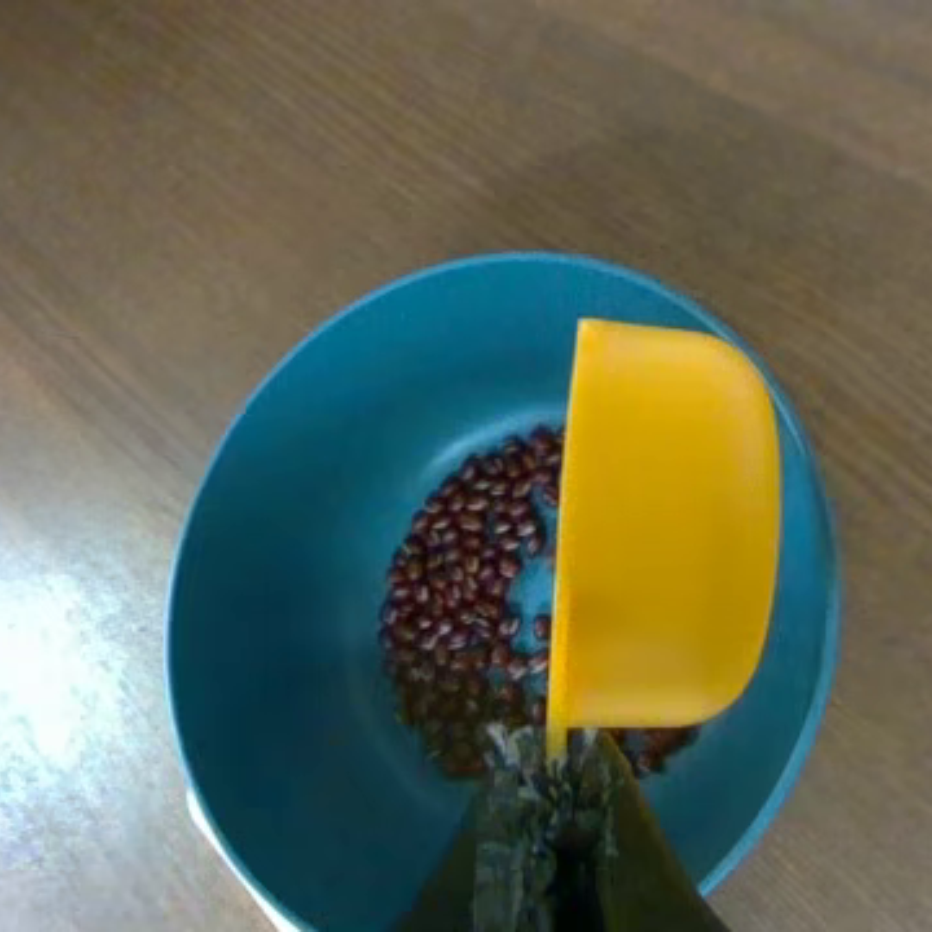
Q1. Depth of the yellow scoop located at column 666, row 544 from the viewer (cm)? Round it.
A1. 9 centimetres

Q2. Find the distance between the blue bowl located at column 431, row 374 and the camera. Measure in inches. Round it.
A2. 10 inches

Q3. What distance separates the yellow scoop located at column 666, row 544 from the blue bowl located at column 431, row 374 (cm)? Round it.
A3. 17 centimetres

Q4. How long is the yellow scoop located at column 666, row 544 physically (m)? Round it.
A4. 0.05 metres

